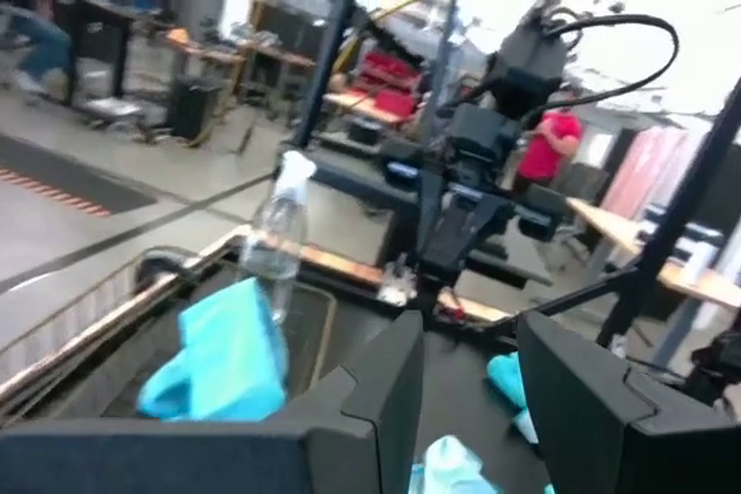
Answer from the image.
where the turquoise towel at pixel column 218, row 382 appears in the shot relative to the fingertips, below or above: Below.
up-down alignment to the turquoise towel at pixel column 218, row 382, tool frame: 209 mm down.
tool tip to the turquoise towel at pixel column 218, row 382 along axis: 261 mm.
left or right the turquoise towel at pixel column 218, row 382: Left.
